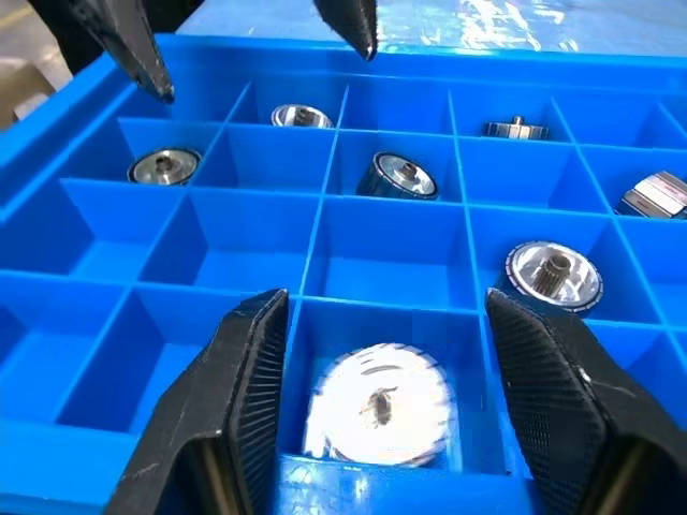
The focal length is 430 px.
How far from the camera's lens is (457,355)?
0.14 meters

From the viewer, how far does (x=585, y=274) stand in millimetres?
148

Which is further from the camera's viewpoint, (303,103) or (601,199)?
(303,103)

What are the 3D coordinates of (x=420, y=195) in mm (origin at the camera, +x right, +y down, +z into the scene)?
(34, -26, 176)

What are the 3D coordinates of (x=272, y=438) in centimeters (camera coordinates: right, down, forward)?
(-1.2, 3.3, 7.6)

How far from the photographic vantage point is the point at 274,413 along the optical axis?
7.8 cm

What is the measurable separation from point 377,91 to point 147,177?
0.12 m

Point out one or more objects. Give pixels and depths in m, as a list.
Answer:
- roller (378, 406): 0.116 m

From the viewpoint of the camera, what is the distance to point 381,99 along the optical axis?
0.721 ft

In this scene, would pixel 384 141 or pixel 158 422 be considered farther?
pixel 384 141

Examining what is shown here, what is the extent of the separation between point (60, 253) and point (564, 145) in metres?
0.21

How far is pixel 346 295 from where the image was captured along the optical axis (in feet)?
0.55

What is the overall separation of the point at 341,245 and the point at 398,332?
52 mm

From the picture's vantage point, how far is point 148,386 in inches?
5.41

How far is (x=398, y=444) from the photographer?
0.11 metres

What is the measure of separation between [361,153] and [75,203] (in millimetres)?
123

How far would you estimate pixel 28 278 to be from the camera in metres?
0.13

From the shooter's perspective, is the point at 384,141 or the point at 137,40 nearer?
the point at 137,40
